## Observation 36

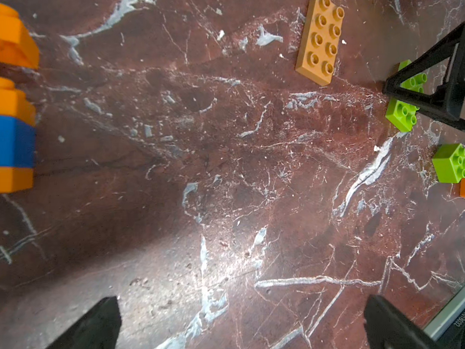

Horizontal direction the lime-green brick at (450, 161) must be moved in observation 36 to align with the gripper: left.
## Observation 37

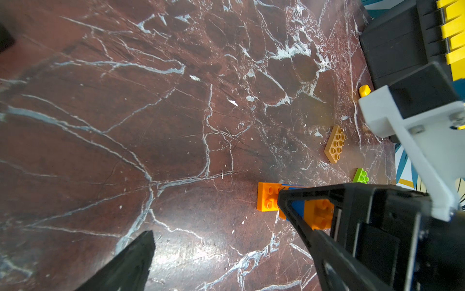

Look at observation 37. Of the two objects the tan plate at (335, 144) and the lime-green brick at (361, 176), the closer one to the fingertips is the tan plate.
